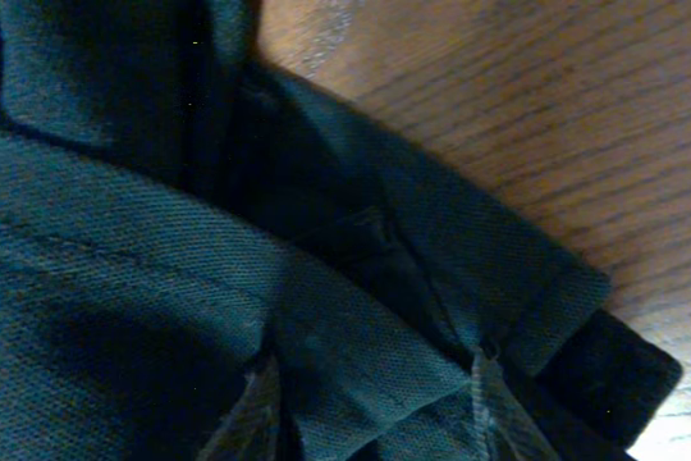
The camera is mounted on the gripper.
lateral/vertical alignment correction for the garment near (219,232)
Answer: 3.0 centimetres left, 3.7 centimetres up
